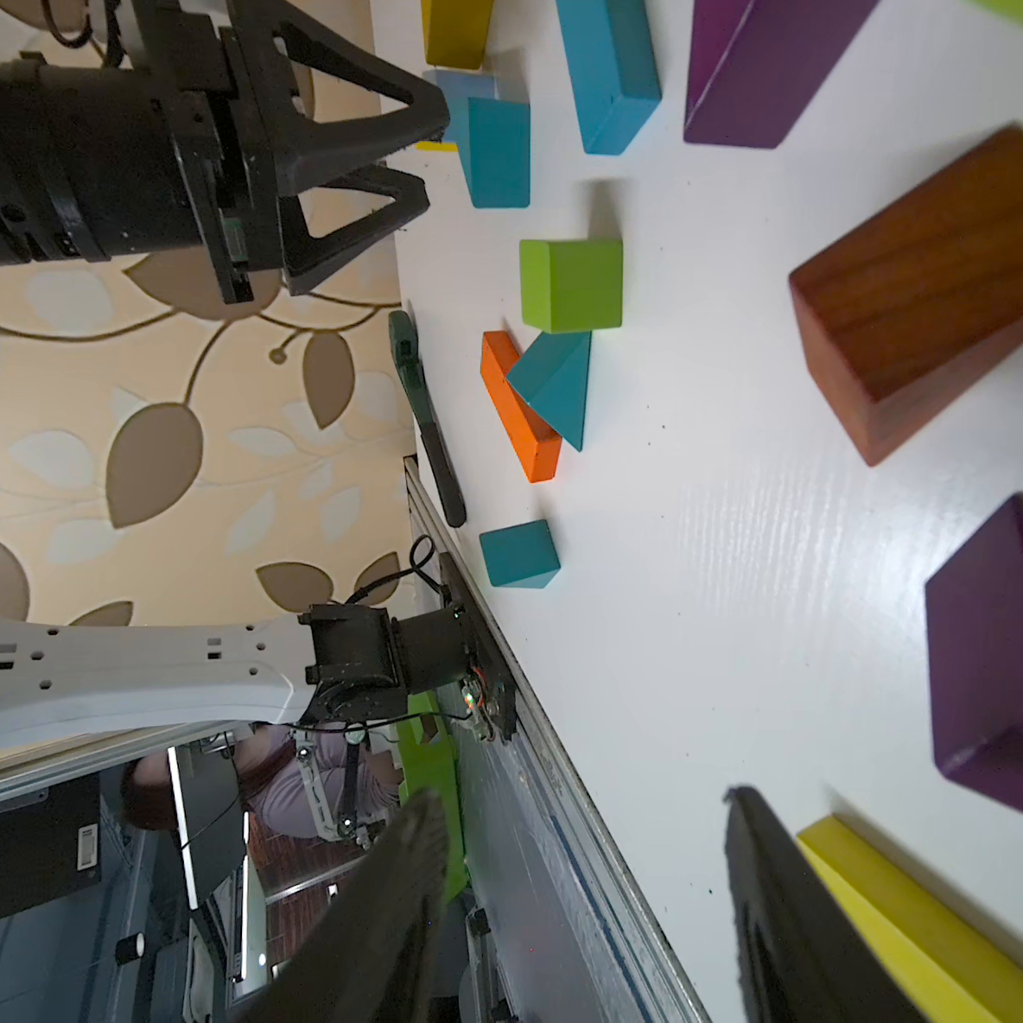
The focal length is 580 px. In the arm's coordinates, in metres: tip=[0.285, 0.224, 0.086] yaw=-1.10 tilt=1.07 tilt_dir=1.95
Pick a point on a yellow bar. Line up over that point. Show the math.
Yellow bar: at (951, 970)
Going straight down, the gripper lands at: (909, 662)
Error right in the picture ≈ 0.029 m
Error up in the picture ≈ -0.049 m
Picture right, in the arm's axes = (cos(yaw), sin(yaw)) = (cos(-1.10), sin(-1.10)) = (0.454, -0.891)
Picture up, in the arm's axes = (-sin(yaw), cos(yaw)) = (0.891, 0.454)
Move = error right × picture right + error up × picture up = 0.029 × (0.454, -0.891) + (-0.049) × (0.891, 0.454) = (-0.030, -0.048) m
Target = tip + move = (0.285, 0.224) + (-0.030, -0.048) = (0.255, 0.176) m
Distance to move = √((-0.030)² + (-0.048)²) = 0.057 m
Lined up before moving (within 0.02 m)? 0.057 ≥ 0.02, so no
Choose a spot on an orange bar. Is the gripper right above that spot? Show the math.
Orange bar: at (536, 441)
Going straight down, the gripper lands at: (909, 662)
Error right in the picture ≈ -0.187 m
Error up in the picture ≈ -0.001 m
Picture right, in the arm's axes = (cos(yaw), sin(yaw)) = (cos(-1.10), sin(-1.10)) = (0.454, -0.891)
Picture up, in the arm's axes = (-sin(yaw), cos(yaw)) = (0.891, 0.454)
Move = error right × picture right + error up × picture up = -0.187 × (0.454, -0.891) + (-0.001) × (0.891, 0.454) = (-0.086, 0.166) m
Target = tip + move = (0.285, 0.224) + (-0.086, 0.166) = (0.199, 0.390) m
Distance to move = √((-0.086)² + 0.166²) = 0.187 m
Lined up (within 0.02 m)? 0.187 ≥ 0.02, so no
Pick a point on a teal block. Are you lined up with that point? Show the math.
Teal block: at (548, 377)
Going straight down, the gripper lands at: (909, 662)
Error right in the picture ≈ -0.159 m
Error up in the picture ≈ 0.034 m
Picture right, in the arm's axes = (cos(yaw), sin(yaw)) = (cos(-1.10), sin(-1.10)) = (0.454, -0.891)
Picture up, in the arm's axes = (-sin(yaw), cos(yaw)) = (0.891, 0.454)
Move = error right × picture right + error up × picture up = -0.159 × (0.454, -0.891) + 0.034 × (0.891, 0.454) = (-0.042, 0.157) m
Target = tip + move = (0.285, 0.224) + (-0.042, 0.157) = (0.243, 0.381) m
Distance to move = √((-0.042)² + 0.157²) = 0.163 m
Lined up (within 0.02 m)? 0.163 ≥ 0.02, so no
